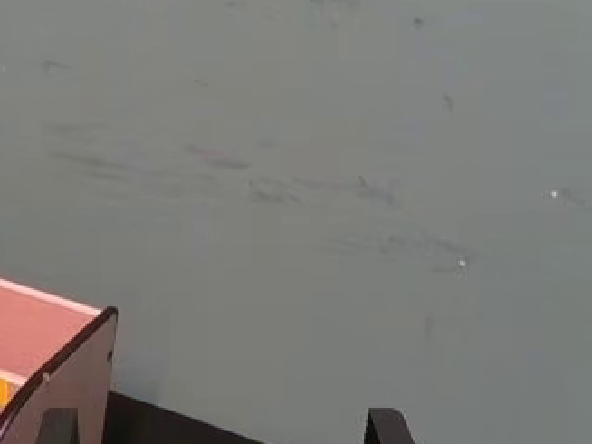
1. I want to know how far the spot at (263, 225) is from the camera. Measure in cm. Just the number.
44.8
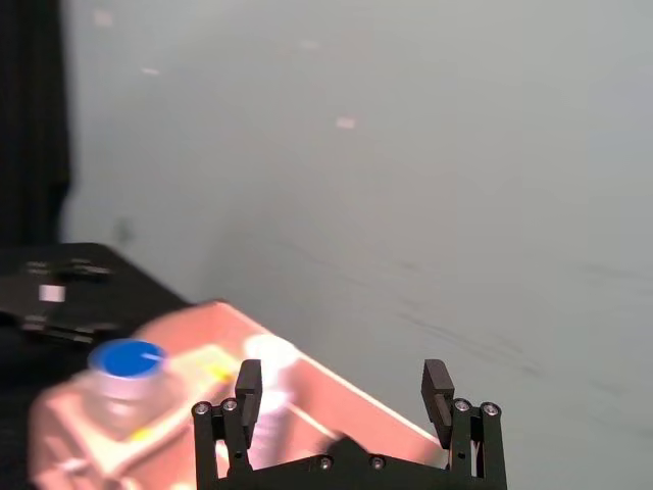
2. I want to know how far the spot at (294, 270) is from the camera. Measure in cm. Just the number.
57.1
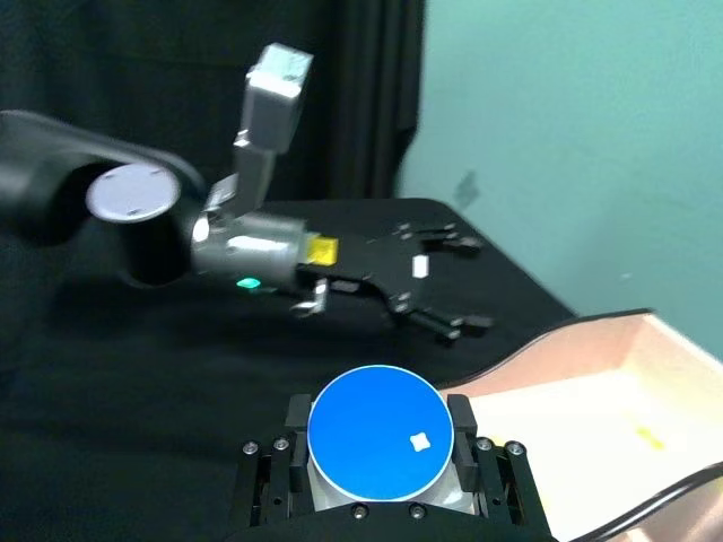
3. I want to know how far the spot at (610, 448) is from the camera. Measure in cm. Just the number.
27.6
